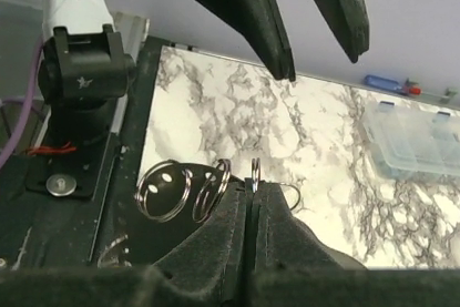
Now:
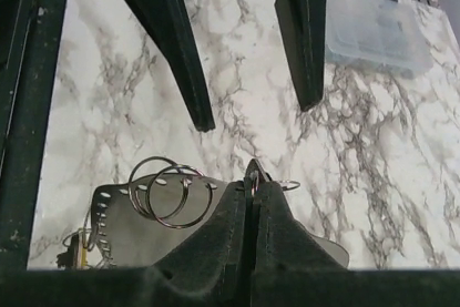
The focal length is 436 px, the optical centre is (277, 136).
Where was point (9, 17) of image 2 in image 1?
[97, 155]
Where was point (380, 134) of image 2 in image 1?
[452, 247]
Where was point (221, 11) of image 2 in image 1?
[280, 138]
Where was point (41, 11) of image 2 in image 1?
[124, 149]
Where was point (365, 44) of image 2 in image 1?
[422, 157]
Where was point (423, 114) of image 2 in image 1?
out of view
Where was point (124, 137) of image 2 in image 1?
hidden
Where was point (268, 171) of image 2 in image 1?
hidden
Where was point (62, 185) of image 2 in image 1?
out of view
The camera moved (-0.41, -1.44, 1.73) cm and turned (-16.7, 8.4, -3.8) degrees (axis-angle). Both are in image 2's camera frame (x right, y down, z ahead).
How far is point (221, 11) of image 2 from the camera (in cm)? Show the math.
Match in image 1: (280, 138)
Lens distortion: small
With the camera's turn undone = (280, 138) rotated by (16.7, -8.4, 3.8) degrees = (218, 5)
Parallax in y = 5 - 11 = -6 px, too small to triangulate
Depth by eye ≈ 60.0 cm
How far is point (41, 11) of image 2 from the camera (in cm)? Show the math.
Match in image 1: (124, 149)
Lens distortion: small
With the camera's turn undone = (124, 149) rotated by (16.7, -8.4, 3.8) degrees = (43, 2)
Parallax in y = 2 - 11 = -9 px, too small to triangulate
Depth by eye ≈ 48.0 cm
